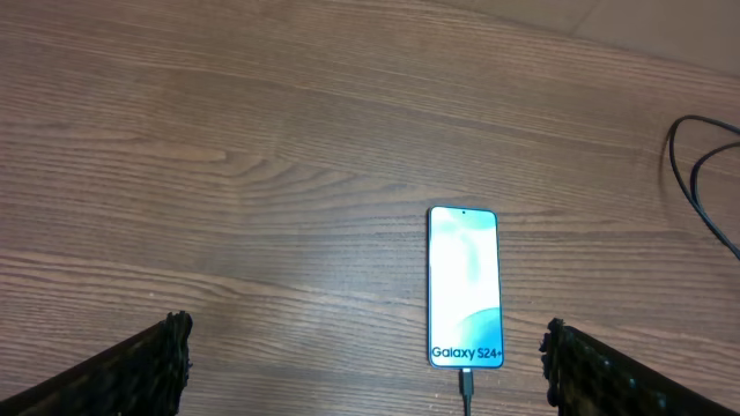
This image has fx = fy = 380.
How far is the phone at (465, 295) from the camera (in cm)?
37.3
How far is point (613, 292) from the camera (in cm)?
41.0
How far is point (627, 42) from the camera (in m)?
0.511
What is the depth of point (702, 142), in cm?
49.5
